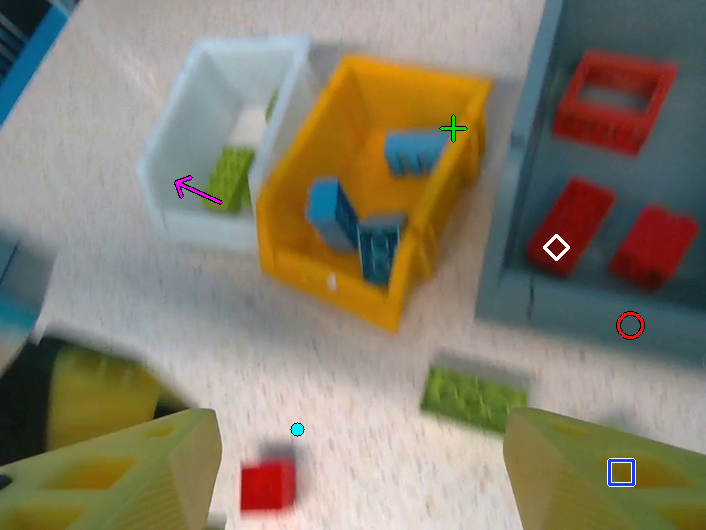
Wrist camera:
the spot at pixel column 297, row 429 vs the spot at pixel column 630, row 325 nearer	The spot at pixel column 630, row 325
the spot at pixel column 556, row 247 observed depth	0.289 metres
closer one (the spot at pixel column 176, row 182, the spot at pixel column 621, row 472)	The spot at pixel column 621, row 472
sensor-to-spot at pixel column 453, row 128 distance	0.339 metres
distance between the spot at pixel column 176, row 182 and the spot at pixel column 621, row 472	0.395 metres
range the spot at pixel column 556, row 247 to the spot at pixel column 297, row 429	0.223 metres
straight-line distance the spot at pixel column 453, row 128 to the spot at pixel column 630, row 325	0.190 metres
